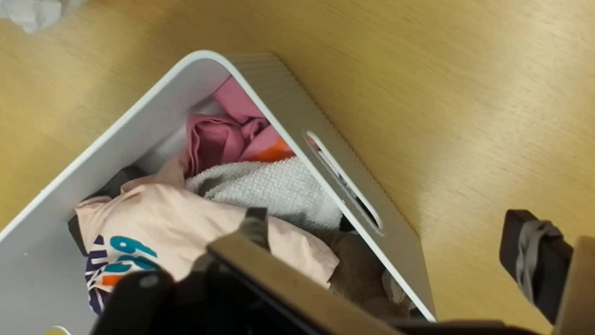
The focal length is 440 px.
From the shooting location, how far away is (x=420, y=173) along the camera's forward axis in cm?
45.2

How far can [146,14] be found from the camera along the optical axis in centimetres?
46.3

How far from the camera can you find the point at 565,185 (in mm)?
423

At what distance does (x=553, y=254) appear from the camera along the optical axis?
0.427 feet

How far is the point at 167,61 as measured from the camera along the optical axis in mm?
475

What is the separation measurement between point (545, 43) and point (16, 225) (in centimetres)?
48.7

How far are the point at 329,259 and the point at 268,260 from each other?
11.10 inches

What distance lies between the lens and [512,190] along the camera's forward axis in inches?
17.18

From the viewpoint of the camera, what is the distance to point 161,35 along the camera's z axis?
466mm

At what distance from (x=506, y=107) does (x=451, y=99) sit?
0.05 m

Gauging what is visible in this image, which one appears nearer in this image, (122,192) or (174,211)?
(174,211)

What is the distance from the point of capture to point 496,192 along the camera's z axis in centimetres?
44.1

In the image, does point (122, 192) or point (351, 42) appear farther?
point (122, 192)

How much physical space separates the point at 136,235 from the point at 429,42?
1.107 feet

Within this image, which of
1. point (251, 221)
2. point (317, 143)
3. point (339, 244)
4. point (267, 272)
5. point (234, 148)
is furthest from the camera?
point (234, 148)

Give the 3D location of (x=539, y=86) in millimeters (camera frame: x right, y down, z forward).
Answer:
(223, -75, 400)

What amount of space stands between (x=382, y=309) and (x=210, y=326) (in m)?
0.24

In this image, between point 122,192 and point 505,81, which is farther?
point 122,192

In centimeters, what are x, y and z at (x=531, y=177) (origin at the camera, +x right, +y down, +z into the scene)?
(23.0, 1.0, 42.8)

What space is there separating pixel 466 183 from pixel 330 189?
20.4 centimetres

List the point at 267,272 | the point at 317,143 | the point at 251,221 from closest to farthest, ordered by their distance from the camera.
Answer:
the point at 267,272, the point at 251,221, the point at 317,143

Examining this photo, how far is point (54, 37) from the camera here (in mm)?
495

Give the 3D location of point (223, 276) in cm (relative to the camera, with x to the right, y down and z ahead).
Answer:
(-1.8, 2.7, 10.9)
